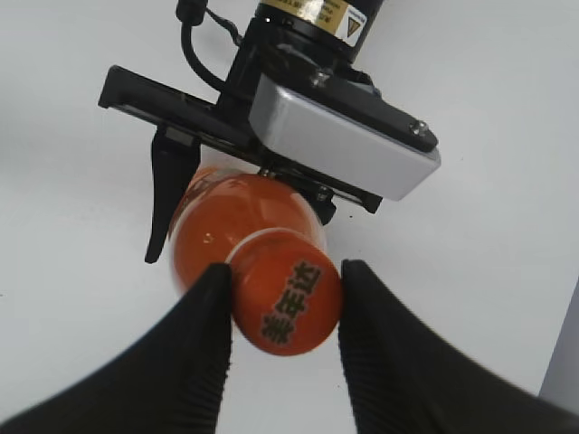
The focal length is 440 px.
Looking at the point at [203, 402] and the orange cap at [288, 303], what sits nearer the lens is the point at [203, 402].
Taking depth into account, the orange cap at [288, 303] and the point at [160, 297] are 25.4 cm apart.
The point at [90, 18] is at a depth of 31.0 cm.
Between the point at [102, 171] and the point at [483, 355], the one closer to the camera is the point at [102, 171].
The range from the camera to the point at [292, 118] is 14.9 cm.
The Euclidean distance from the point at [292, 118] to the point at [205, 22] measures 20.9 cm.
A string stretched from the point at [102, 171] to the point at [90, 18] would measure 10.6 cm.
